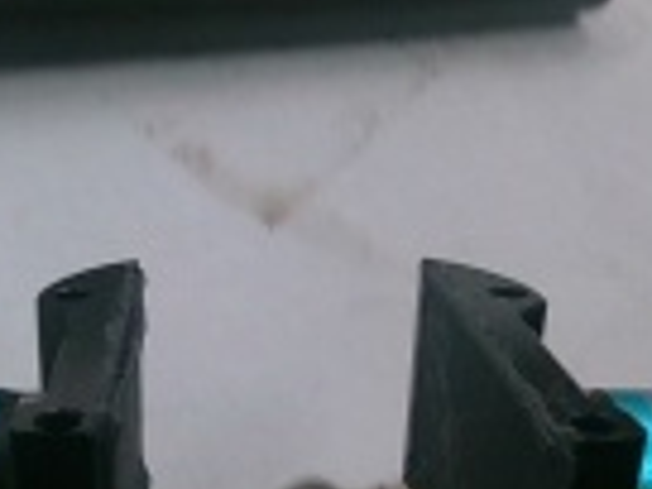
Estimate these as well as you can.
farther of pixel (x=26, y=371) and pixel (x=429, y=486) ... Pixel (x=26, y=371).
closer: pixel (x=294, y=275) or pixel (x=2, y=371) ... Pixel (x=2, y=371).
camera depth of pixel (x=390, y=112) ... 22 cm.
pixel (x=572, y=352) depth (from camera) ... 19 cm.
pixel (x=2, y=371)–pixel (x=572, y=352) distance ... 10 cm.
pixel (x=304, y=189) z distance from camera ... 19 cm.
